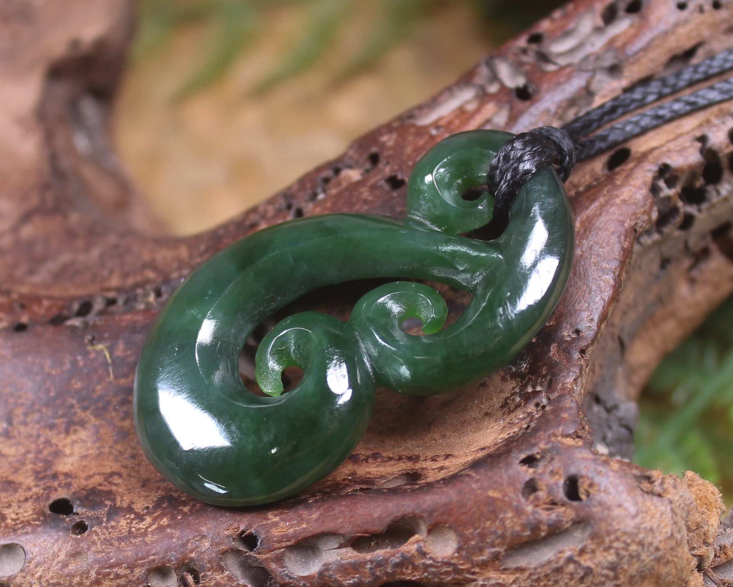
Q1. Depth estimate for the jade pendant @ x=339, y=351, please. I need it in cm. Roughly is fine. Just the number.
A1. 9

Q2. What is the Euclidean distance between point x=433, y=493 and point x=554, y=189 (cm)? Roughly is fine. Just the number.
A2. 3

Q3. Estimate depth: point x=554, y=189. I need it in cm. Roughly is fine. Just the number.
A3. 9

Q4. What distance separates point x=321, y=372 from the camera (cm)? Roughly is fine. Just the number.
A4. 9

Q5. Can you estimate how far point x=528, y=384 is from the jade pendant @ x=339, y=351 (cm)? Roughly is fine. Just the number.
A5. 2

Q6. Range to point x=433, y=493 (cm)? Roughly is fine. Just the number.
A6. 9

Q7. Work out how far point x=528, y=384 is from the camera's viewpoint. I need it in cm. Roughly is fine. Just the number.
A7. 9

